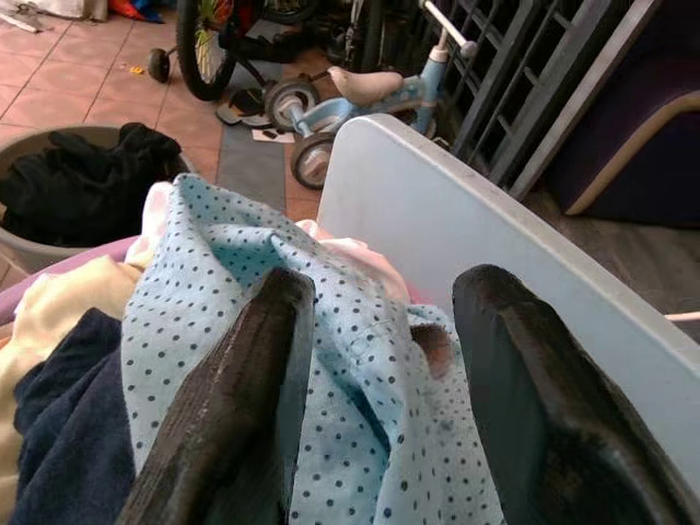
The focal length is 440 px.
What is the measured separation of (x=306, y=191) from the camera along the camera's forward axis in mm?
1226

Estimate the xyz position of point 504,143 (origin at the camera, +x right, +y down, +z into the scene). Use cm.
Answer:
(40.7, -30.2, 117.9)

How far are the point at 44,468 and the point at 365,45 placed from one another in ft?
4.55

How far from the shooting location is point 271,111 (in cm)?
132.4

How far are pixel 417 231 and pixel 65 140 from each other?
59.5cm

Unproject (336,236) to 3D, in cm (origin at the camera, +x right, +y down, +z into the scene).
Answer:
(-1.5, -2.0, 44.0)

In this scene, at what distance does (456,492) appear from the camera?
18.7 centimetres

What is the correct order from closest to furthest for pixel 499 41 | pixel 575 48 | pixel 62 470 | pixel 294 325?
pixel 294 325 < pixel 62 470 < pixel 575 48 < pixel 499 41

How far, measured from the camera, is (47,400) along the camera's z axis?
0.18m

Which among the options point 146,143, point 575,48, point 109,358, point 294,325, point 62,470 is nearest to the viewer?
point 294,325

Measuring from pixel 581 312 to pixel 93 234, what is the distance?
643 mm

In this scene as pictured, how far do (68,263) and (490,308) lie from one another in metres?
0.28

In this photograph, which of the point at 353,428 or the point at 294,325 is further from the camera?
the point at 353,428

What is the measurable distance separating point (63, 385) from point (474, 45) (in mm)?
1161

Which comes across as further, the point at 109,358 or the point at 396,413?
the point at 109,358

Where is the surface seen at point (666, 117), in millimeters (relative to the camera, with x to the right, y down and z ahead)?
(793, -352, 1117)

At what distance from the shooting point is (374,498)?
0.473 feet

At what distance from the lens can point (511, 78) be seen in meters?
1.16

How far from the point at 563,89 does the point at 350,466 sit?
3.715ft

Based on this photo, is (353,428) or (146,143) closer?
(353,428)

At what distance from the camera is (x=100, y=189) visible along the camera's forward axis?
0.63 m

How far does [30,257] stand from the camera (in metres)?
0.62

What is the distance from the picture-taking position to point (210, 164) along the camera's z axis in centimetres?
121.3
